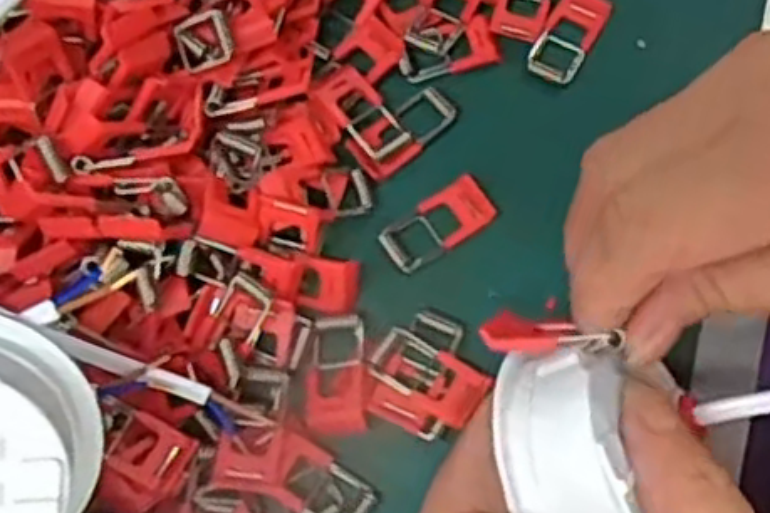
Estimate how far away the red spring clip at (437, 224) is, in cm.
33.5
